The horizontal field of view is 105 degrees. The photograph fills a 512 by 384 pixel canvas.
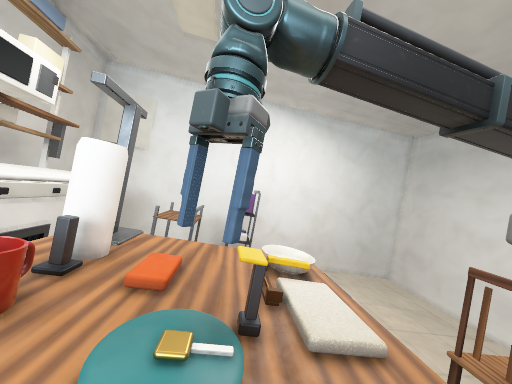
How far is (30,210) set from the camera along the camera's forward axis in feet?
3.82

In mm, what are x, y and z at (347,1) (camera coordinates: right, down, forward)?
(720, -1498, 1556)

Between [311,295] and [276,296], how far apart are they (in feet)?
0.29

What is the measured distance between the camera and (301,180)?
11.585 feet

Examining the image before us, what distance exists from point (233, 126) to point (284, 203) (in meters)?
3.35

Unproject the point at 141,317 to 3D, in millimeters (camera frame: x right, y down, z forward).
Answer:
(-149, 163, 257)

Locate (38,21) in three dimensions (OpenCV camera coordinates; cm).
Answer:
(-185.5, -145.4, 168.7)

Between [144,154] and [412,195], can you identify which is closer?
[144,154]

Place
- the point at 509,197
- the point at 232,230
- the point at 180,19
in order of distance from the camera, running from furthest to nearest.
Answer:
1. the point at 509,197
2. the point at 180,19
3. the point at 232,230

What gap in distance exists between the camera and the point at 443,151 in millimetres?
3205

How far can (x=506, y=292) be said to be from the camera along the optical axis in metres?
2.23

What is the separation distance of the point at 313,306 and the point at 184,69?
3485 millimetres

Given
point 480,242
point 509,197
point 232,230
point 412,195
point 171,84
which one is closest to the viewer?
point 232,230

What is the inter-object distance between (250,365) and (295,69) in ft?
1.28

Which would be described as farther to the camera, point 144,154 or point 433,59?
point 144,154

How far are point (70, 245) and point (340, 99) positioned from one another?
3372 millimetres

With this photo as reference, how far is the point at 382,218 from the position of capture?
375.1cm

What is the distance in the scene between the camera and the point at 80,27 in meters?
2.46

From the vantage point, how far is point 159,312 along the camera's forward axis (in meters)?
0.27

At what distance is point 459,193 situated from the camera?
2.87m

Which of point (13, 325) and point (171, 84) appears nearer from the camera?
point (13, 325)

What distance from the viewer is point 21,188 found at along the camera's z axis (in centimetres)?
107.5

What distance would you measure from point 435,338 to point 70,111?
5081 millimetres
